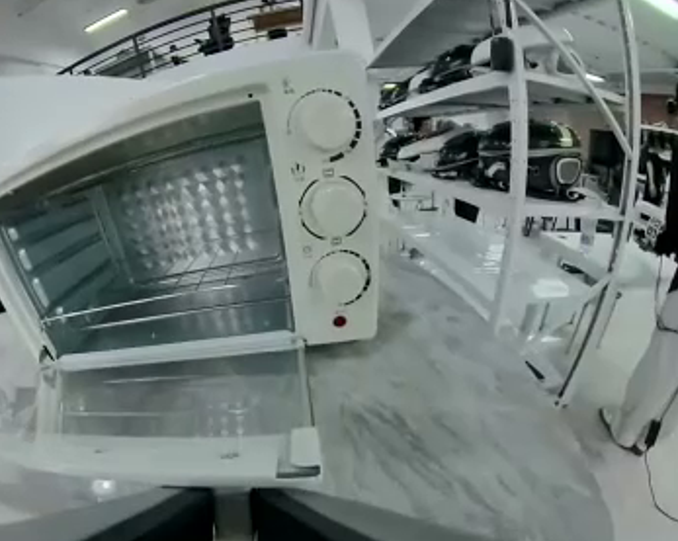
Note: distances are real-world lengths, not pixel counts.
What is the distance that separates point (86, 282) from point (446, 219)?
2.781 m

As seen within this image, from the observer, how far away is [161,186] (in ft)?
1.394

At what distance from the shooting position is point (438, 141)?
178.1 centimetres

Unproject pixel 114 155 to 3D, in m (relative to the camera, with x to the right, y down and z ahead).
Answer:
(-0.193, -0.119, 0.221)

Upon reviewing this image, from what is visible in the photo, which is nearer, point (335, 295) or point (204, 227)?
point (335, 295)

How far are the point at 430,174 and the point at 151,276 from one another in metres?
1.639

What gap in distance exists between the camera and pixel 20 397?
22.2cm

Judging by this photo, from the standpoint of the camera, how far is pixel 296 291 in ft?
0.893

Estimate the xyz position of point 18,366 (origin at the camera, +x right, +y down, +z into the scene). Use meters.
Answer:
(-0.523, 0.134, 0.286)

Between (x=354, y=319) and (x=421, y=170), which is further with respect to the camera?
(x=421, y=170)

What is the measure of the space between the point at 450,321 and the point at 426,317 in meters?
0.029

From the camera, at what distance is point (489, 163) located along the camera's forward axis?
123.1 cm

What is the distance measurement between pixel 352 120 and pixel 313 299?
0.151 metres

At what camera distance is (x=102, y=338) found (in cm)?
31.2

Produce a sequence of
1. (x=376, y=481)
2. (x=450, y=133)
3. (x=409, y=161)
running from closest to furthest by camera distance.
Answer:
(x=376, y=481) → (x=450, y=133) → (x=409, y=161)

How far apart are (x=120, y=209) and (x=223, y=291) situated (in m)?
0.239

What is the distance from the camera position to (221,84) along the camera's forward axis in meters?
0.198

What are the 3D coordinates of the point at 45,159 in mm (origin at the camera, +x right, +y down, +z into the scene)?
(-236, -116, 176)

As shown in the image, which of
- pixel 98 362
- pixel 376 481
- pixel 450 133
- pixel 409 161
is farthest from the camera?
pixel 409 161

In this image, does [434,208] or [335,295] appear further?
[434,208]

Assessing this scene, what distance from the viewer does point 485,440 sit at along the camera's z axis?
211 millimetres

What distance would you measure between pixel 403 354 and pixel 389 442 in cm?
11.4

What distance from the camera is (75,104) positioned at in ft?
8.999
